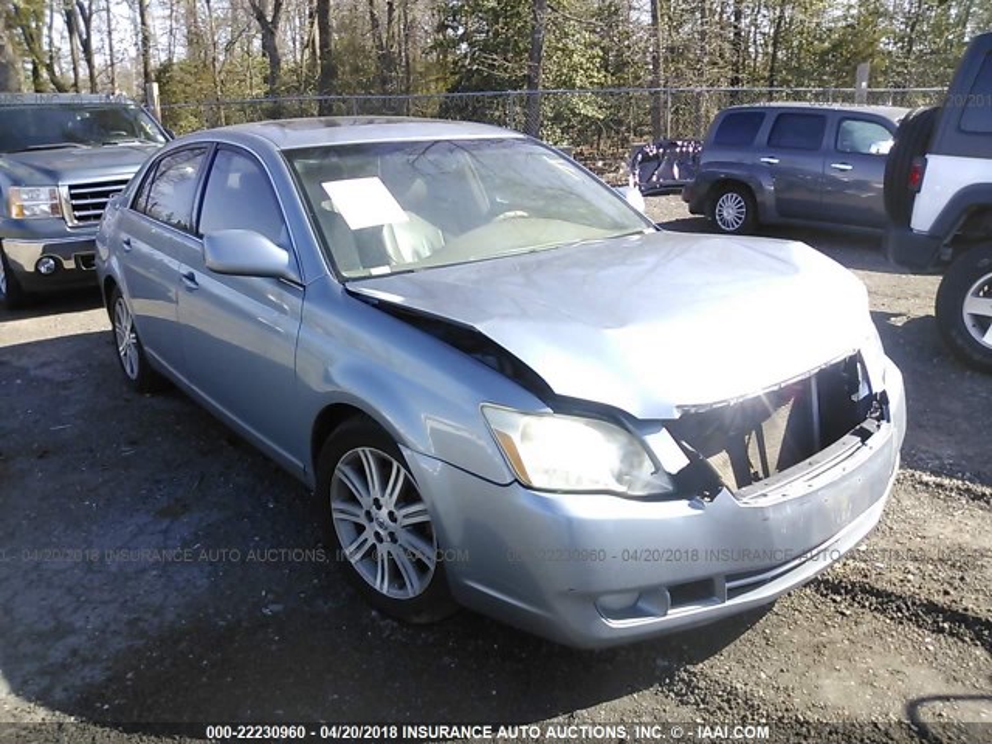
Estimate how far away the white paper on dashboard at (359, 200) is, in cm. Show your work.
Edge pixels: (321, 184), (408, 219)
Actual size ≈ 39.2 cm
Size in the image = √((408 - 321)² + (219 - 184)²) = 94 px
Focal length ≈ 860 px
Distance from the camera = focal length · actual size / size in the image = 860 · 39.2 / 94 = 358.6 cm
